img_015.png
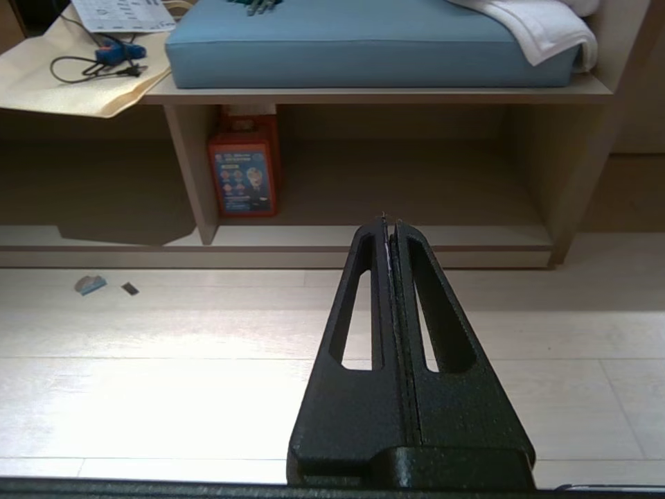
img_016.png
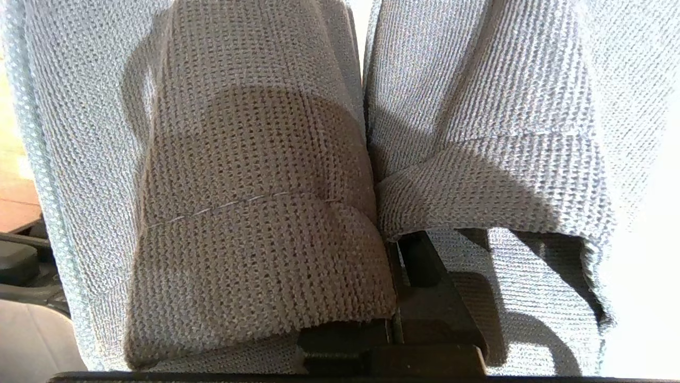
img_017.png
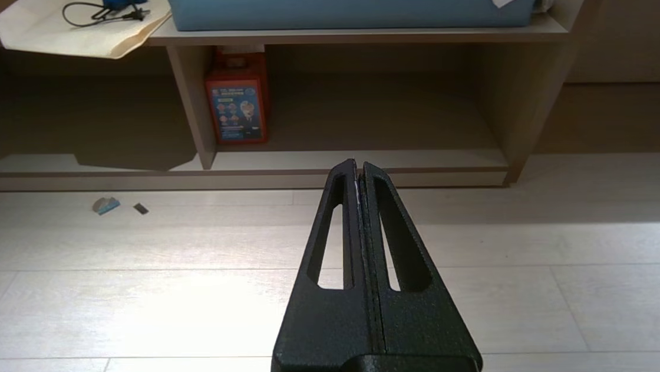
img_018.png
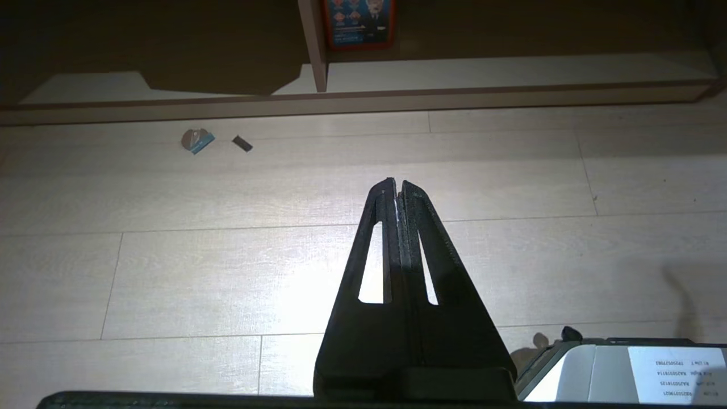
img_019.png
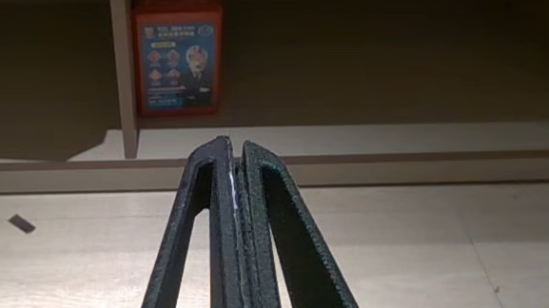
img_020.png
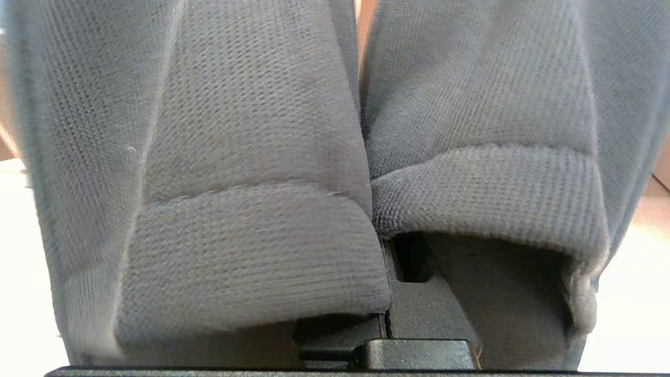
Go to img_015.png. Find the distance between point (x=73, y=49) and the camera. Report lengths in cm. 93.5 centimetres
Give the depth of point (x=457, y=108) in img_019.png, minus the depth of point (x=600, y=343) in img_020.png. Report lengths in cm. 35.6 centimetres
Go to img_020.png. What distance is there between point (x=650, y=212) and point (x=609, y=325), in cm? 48.5 centimetres
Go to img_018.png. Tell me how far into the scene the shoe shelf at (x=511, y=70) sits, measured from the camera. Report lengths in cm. 73.8 centimetres
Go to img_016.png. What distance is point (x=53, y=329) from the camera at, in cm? 23.7 centimetres
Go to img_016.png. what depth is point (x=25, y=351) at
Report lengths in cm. 24.5 centimetres
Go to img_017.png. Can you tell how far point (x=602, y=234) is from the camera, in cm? 93.8 centimetres
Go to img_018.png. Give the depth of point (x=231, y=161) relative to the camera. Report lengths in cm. 76.2 centimetres
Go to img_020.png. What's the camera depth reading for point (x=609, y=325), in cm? 80.8 centimetres
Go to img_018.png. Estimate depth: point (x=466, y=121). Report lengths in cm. 78.7 centimetres
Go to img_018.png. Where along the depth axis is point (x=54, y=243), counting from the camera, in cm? 70.8 centimetres
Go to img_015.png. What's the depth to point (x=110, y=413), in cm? 80.8 centimetres
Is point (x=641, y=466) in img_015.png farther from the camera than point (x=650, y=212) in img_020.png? no
